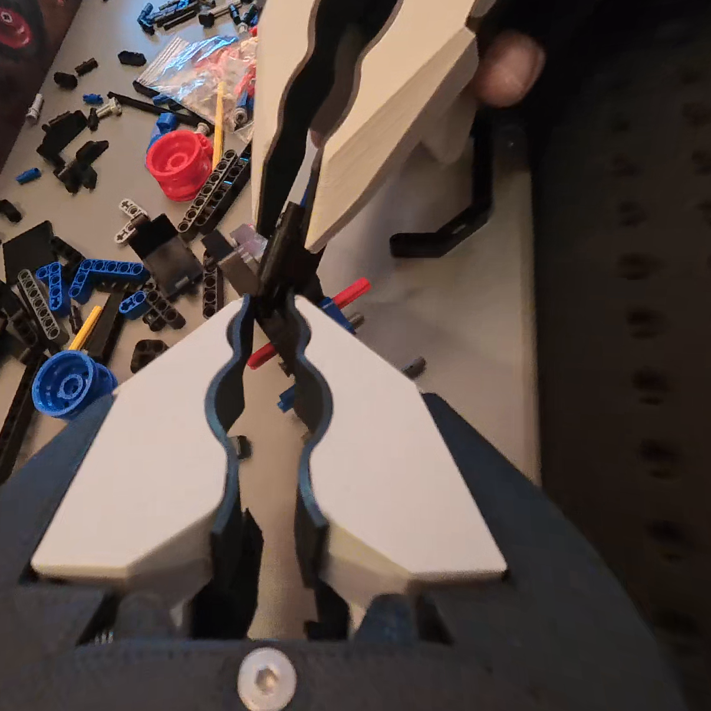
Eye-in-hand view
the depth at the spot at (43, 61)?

approximately 0.307 metres

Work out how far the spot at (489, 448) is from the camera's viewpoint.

approximately 0.088 metres

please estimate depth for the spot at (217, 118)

approximately 0.256 metres

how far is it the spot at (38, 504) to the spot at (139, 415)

approximately 0.023 metres

